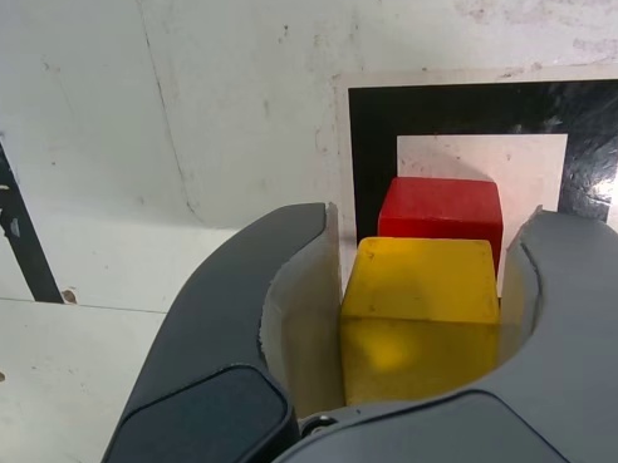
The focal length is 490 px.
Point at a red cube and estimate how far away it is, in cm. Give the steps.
Position in the image: (441, 208)
Edges: (387, 191), (502, 230)
Size in pixels = √((502 - 387)² + (230 - 191)²) = 121 px
Real size ≈ 4.4 cm
Depth = focal length · real size / size in pixels = 490 · 4.4 / 121 = 17.8 cm
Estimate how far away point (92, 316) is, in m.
0.273
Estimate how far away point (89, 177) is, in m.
0.230
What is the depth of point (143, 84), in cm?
20.2
